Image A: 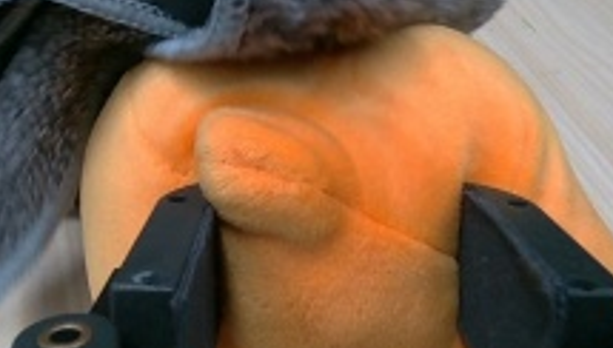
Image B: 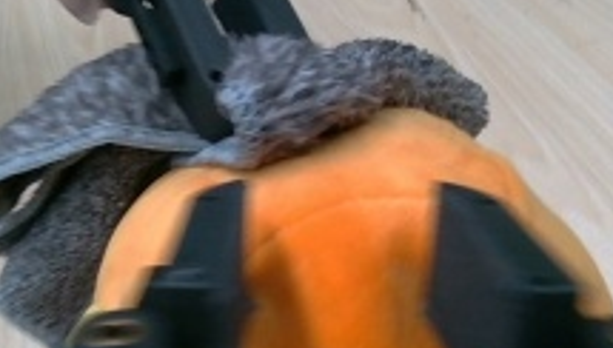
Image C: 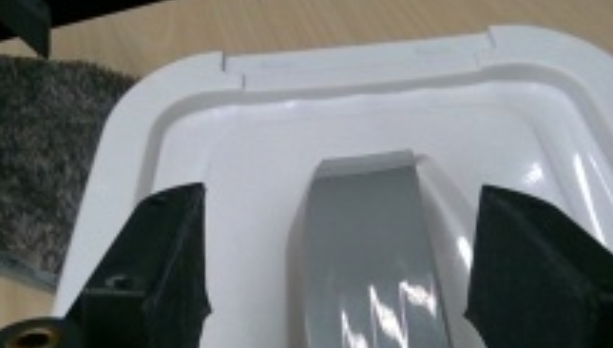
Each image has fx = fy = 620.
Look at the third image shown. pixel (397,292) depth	11.5 cm.
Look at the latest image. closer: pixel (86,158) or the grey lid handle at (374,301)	The grey lid handle at (374,301).
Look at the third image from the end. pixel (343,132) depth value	9.4 cm.
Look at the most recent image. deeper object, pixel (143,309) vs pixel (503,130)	Pixel (503,130).
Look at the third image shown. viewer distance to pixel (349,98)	21.1 cm.
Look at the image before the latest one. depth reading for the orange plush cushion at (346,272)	12.2 cm.
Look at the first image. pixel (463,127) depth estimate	10.2 cm.
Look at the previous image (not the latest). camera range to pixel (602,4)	36.5 cm.
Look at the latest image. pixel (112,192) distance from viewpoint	17.9 cm.
